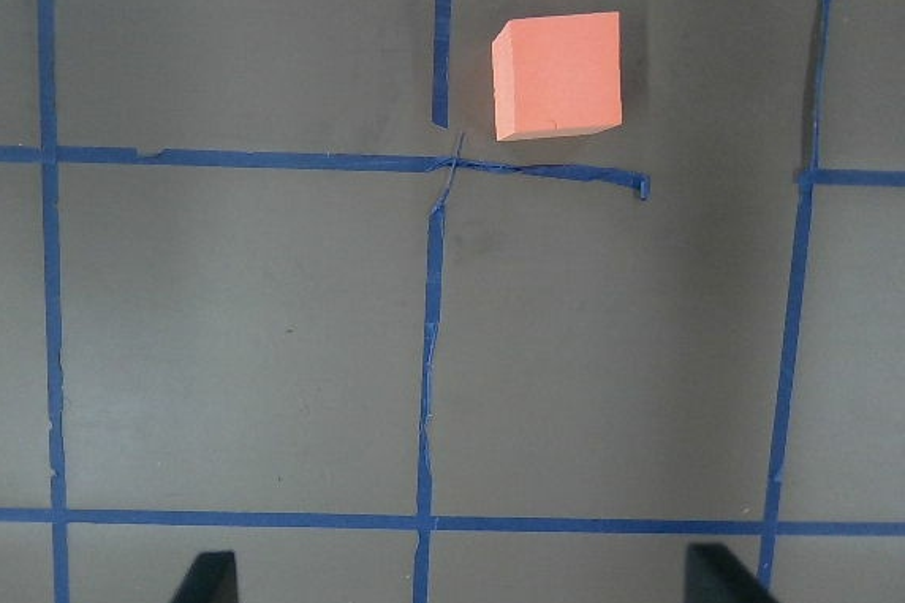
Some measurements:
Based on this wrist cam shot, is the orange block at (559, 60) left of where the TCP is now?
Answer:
no
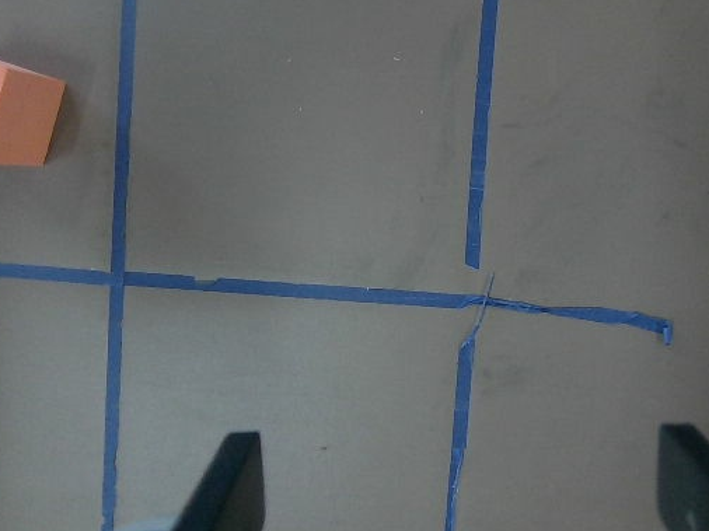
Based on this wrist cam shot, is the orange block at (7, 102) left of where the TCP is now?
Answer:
yes
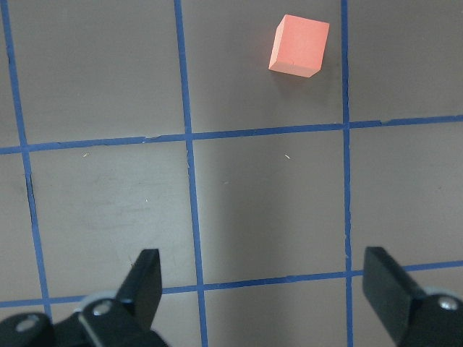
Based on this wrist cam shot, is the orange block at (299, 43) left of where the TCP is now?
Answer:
no
